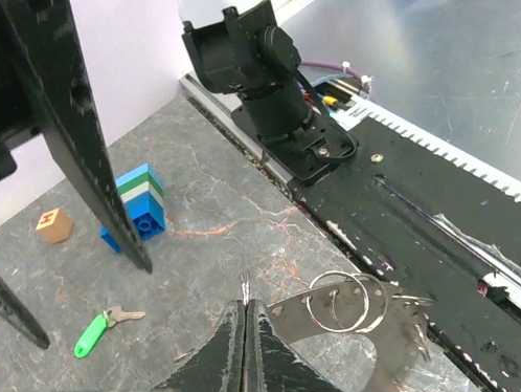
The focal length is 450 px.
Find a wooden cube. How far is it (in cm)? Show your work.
Location: (53, 224)
Endpoints: (41, 215), (68, 236)
Span in the image = sqrt((68 - 41)^2 + (236 - 215)^2) = 34 px
True span: about 4.6 cm
Distance = focal length * true span / span in the image = 450 * 4.6 / 34 = 60.9 cm
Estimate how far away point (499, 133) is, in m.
0.38
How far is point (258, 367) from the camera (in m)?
0.09
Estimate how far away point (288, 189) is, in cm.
46.4
